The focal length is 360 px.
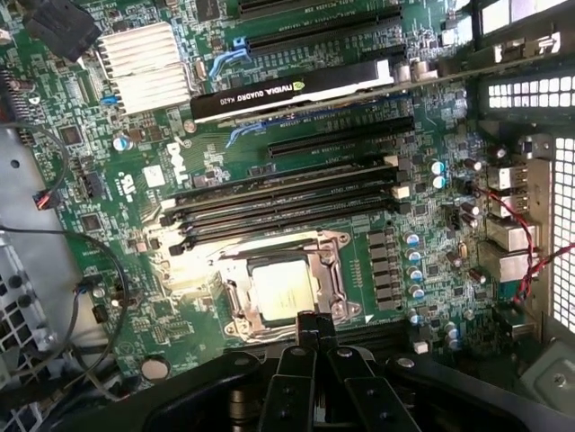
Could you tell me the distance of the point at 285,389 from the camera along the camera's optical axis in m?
0.084

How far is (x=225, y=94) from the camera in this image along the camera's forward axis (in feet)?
0.497

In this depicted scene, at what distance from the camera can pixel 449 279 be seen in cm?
25.2

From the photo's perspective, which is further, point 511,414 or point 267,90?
point 267,90

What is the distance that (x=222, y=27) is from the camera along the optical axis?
207mm

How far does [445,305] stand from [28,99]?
31.4cm

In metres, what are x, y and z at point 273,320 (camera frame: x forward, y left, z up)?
(0.257, 0.010, -0.073)

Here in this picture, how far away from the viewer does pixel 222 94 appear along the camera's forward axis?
0.151 meters

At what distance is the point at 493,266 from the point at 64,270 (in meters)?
0.310

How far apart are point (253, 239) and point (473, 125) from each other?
0.159 meters

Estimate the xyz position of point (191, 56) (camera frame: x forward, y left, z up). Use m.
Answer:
(0.212, 0.057, 0.099)

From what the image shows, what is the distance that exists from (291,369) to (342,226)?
152mm

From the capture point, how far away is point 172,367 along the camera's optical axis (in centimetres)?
27.9

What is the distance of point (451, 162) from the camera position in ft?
0.746

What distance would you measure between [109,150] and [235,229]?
97 mm

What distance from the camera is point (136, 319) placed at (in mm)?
267

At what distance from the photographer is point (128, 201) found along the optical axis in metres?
0.239

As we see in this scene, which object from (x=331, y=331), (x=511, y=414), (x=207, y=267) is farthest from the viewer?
(x=207, y=267)

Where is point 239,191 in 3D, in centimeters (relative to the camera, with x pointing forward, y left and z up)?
(21.6, 2.9, 1.7)

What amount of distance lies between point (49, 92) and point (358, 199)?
0.679ft

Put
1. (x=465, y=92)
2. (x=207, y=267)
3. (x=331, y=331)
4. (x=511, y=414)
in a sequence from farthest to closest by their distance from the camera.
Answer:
(x=207, y=267)
(x=465, y=92)
(x=331, y=331)
(x=511, y=414)

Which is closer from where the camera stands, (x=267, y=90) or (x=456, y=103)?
(x=267, y=90)
